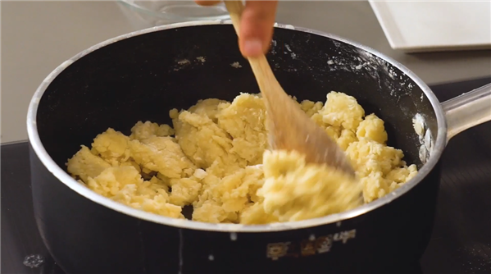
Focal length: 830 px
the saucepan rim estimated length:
17.3 cm
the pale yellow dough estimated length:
18.8 cm
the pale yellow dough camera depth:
47.0 cm
